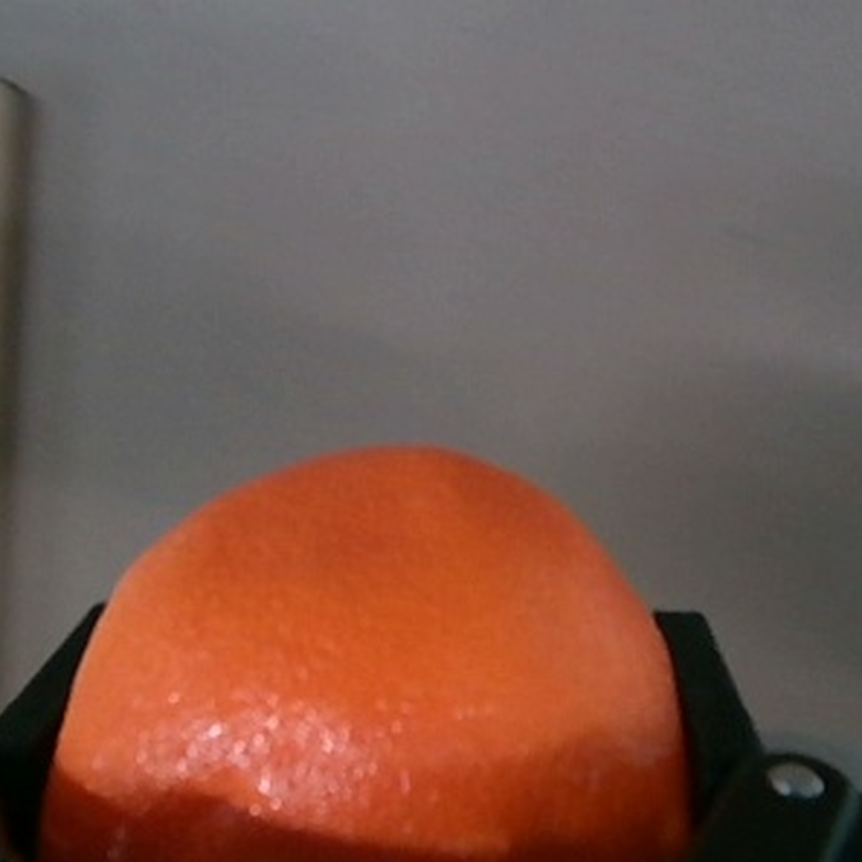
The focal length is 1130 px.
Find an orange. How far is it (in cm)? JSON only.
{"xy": [372, 718], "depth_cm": 10.6}
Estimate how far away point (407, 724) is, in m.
0.106
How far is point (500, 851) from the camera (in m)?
0.104
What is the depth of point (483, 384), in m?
0.303
